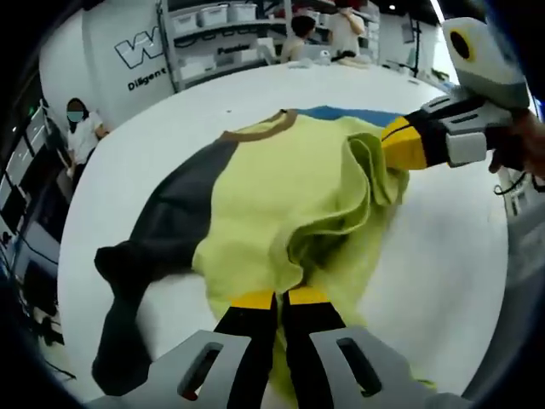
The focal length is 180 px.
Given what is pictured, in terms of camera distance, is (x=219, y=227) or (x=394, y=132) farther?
(x=219, y=227)

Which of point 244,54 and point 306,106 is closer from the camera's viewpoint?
point 306,106

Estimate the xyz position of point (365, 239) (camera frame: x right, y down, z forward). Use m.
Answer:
(0.074, 0.029, 0.135)

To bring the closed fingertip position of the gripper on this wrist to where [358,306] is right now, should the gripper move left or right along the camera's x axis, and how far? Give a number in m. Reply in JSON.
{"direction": "right", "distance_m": 0.063}

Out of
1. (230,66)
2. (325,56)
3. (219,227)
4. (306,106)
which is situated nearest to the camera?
(219,227)

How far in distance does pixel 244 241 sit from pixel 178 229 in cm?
7.5

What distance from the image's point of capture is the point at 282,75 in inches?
23.41

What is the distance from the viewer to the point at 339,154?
209mm

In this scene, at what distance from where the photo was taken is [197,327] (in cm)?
10.6

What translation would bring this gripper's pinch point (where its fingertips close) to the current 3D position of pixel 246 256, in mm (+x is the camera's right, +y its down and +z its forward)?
(-20, -10, 10)

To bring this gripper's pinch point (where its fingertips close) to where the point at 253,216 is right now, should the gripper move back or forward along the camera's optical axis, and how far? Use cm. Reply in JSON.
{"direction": "forward", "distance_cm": 3.7}

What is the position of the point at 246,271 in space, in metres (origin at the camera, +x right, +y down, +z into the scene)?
(-0.022, 0.050, 0.128)

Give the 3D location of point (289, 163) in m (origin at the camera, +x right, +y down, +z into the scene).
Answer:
(0.016, -0.048, 0.208)

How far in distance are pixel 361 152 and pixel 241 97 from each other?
420 millimetres

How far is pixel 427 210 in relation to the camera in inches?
6.03

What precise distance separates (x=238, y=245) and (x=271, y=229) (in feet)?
0.102

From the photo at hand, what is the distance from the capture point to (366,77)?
603 millimetres

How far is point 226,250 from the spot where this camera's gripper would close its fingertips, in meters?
0.040

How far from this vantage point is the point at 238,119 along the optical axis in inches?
12.40

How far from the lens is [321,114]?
0.295m

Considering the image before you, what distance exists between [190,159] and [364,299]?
26.1 cm

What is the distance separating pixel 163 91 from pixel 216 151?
239.6 cm

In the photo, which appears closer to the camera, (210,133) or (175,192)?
(175,192)

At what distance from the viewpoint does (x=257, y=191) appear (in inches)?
7.07

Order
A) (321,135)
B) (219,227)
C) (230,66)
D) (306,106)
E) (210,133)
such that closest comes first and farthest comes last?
(219,227) < (321,135) < (210,133) < (306,106) < (230,66)

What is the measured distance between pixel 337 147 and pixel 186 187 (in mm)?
195

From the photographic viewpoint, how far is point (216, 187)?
18.7 cm
